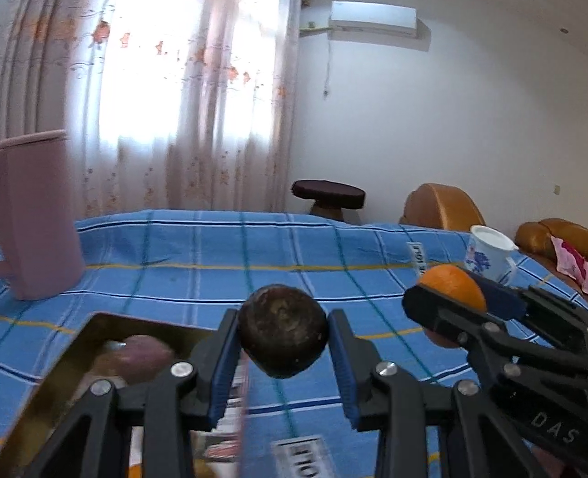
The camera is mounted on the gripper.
Find out if point (380, 162) is farther than 4 feet from the camera
=> Yes
How much is the distance from the open metal tin at (65, 372) to point (368, 144)? In feet, please. Just the number.
=> 8.5
Please report the distance between the lens and point (463, 126). In feet, please. Just the number.
=> 6.7
nearer the camera? the open metal tin at (65, 372) or point (364, 186)
=> open metal tin at (65, 372)
